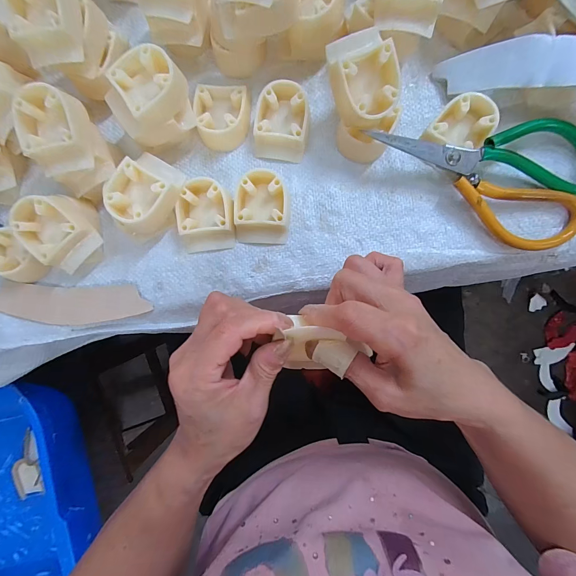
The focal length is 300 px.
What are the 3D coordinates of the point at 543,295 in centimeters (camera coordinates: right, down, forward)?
(78.5, 2.2, 92.7)

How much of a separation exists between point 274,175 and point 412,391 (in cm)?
19.5

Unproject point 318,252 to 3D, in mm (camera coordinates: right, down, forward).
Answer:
(27, -31, 271)

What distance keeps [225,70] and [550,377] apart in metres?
1.174

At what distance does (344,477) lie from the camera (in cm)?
25.5

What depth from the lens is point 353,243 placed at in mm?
268

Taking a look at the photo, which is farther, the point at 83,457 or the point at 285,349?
the point at 83,457

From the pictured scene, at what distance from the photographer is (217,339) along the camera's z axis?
0.175 m

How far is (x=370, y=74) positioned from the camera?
23.4cm

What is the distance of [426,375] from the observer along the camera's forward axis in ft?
0.556

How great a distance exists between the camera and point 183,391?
171 mm

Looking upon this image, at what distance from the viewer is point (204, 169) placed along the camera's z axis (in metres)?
0.282

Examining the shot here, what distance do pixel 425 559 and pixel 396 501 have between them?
5.2 centimetres

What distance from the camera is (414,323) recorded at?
0.546 feet

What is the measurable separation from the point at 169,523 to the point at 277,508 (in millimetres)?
84

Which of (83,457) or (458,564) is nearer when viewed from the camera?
(458,564)

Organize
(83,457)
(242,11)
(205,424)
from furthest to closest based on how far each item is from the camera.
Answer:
(83,457), (242,11), (205,424)

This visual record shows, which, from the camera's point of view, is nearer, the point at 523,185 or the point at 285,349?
the point at 285,349

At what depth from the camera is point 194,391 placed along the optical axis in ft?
0.557

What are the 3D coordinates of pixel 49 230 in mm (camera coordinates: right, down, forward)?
(-204, -49, 258)

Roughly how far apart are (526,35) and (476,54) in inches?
1.31

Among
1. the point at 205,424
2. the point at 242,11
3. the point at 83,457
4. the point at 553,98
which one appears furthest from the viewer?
the point at 83,457

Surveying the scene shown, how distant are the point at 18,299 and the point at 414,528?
0.381m
